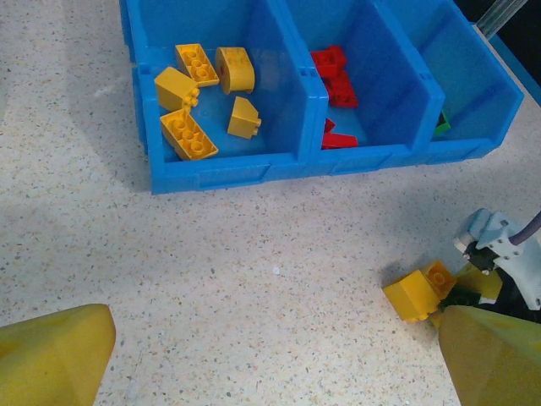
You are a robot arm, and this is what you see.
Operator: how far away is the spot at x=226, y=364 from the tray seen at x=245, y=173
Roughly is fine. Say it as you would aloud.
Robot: Seventeen centimetres
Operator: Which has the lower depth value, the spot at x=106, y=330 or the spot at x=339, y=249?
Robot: The spot at x=106, y=330
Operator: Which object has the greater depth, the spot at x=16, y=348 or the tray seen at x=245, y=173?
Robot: The tray seen at x=245, y=173
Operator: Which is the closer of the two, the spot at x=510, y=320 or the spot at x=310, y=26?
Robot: The spot at x=510, y=320
